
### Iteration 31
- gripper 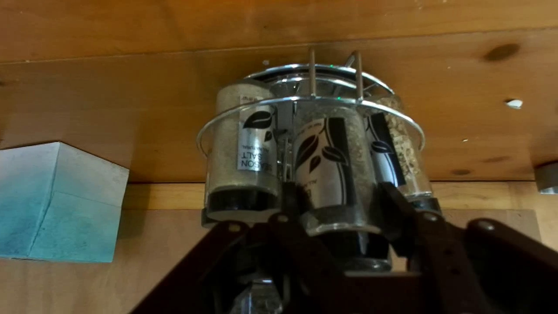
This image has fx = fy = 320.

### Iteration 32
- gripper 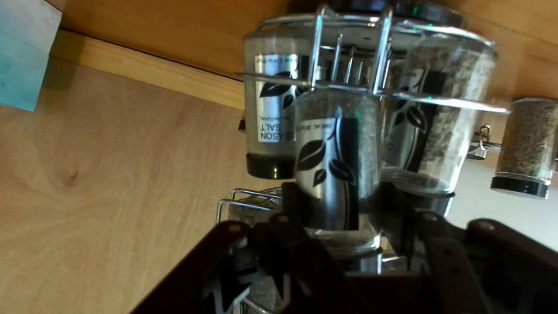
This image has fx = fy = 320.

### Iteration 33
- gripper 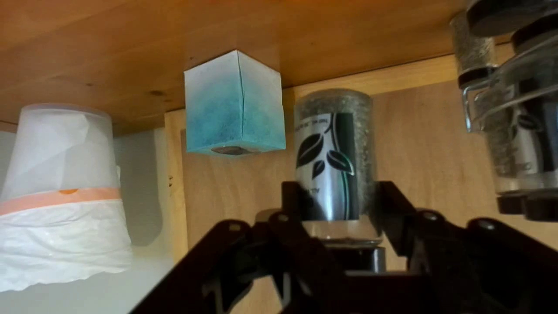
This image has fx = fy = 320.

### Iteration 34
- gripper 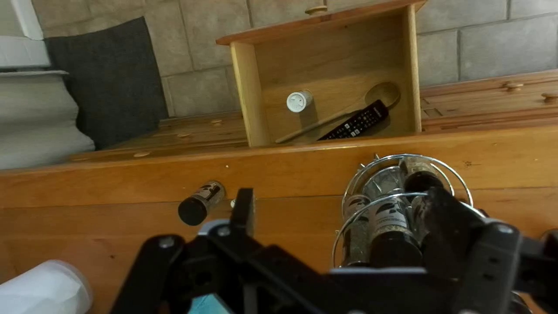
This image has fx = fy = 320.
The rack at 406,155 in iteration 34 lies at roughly 464 mm from the camera.
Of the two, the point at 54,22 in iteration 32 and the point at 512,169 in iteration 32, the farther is the point at 54,22 in iteration 32.
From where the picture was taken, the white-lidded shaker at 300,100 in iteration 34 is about 654 mm away.
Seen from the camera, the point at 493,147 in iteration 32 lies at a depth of 374 mm.
